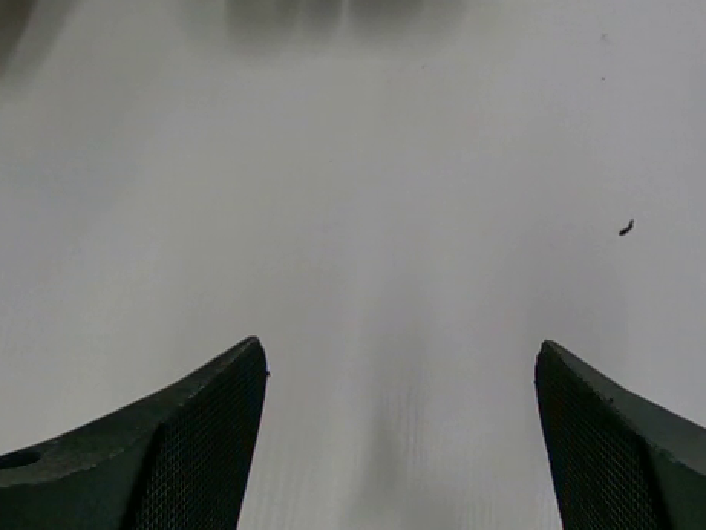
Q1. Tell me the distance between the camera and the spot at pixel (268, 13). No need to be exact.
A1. 38 cm.

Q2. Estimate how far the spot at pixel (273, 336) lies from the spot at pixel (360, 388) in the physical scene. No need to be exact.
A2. 5 cm.

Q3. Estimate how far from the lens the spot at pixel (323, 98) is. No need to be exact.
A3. 35 cm.

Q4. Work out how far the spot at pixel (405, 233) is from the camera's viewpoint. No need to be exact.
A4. 31 cm.

